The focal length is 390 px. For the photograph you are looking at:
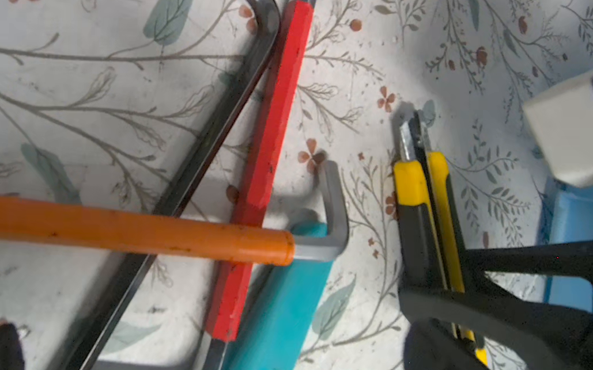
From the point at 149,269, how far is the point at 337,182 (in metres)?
0.085

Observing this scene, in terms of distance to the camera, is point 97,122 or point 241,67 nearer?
point 97,122

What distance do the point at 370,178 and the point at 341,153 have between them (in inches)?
0.87

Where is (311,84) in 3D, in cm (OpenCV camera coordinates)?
(0.6, -4.2, 17.7)

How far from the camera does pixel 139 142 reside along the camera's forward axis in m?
0.129

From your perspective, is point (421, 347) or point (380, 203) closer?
point (421, 347)

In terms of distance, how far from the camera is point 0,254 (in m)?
0.106

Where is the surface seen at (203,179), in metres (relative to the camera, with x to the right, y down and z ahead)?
(-0.036, -0.002, 0.147)

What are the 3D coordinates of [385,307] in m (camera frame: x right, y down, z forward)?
(0.041, 0.055, 0.217)

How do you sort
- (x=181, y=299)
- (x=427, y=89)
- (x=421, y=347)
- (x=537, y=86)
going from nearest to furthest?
(x=421, y=347)
(x=181, y=299)
(x=427, y=89)
(x=537, y=86)

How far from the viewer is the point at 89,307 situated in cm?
12.5

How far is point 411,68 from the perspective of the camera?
218 millimetres

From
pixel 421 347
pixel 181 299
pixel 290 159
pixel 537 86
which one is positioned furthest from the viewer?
pixel 537 86

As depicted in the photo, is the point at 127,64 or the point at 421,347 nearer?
the point at 421,347

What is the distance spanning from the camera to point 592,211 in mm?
304

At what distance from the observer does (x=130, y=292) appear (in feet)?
0.420

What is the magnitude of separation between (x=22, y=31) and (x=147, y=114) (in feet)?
0.154

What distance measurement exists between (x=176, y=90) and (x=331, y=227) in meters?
0.081

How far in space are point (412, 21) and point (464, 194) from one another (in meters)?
0.098

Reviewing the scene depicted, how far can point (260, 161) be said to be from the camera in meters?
0.152

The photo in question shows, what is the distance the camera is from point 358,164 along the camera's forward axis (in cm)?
19.8

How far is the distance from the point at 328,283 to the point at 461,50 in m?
0.149

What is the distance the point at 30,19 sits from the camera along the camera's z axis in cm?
10.2
